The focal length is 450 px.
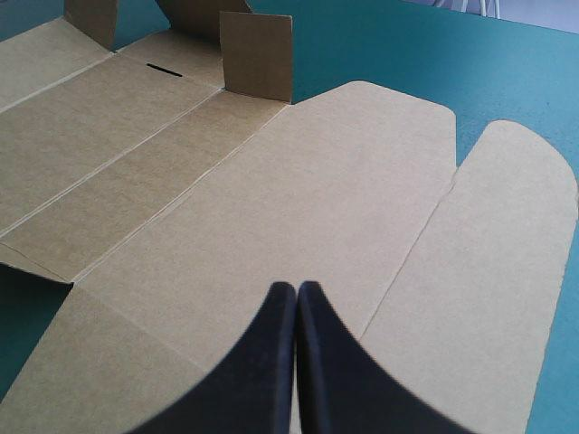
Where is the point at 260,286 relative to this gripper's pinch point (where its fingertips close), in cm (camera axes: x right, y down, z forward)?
(-2.2, 3.2, 19.7)

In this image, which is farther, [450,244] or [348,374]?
[450,244]

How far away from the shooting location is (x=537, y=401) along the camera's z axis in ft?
0.85

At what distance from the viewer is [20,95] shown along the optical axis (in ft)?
1.71

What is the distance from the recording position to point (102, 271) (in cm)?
33.0

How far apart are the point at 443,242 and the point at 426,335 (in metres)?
0.09

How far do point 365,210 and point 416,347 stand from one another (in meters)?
0.12

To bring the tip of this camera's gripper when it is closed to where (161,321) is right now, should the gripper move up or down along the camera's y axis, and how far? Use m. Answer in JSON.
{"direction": "down", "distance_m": 0.051}

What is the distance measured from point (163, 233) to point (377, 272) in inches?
6.69

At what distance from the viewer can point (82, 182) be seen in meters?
0.41

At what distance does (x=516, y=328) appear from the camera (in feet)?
0.96

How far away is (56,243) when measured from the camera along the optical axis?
0.35 m

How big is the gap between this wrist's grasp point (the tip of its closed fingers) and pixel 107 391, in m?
0.20

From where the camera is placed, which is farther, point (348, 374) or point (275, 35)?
point (275, 35)

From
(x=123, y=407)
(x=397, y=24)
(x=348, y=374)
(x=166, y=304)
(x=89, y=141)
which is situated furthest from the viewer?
(x=397, y=24)

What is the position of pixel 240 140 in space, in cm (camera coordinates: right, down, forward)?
(-4.9, -5.6, 45.3)

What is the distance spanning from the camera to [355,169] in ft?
1.36

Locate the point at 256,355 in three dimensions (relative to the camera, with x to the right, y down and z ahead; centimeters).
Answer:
(-0.6, 2.9, 8.2)

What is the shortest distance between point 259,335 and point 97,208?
0.33 metres

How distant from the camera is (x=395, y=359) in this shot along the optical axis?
0.912 ft

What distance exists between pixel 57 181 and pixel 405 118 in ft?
1.14

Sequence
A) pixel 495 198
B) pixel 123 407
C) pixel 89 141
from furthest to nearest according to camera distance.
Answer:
pixel 89 141 > pixel 495 198 > pixel 123 407

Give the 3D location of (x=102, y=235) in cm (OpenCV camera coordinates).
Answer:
(-14.7, 3.1, 35.7)

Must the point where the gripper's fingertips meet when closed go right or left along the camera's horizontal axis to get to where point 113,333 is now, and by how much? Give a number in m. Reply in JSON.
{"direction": "left", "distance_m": 0.115}

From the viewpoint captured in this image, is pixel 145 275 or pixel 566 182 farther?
pixel 566 182

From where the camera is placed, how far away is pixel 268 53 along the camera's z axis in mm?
473

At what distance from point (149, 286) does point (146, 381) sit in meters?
0.07
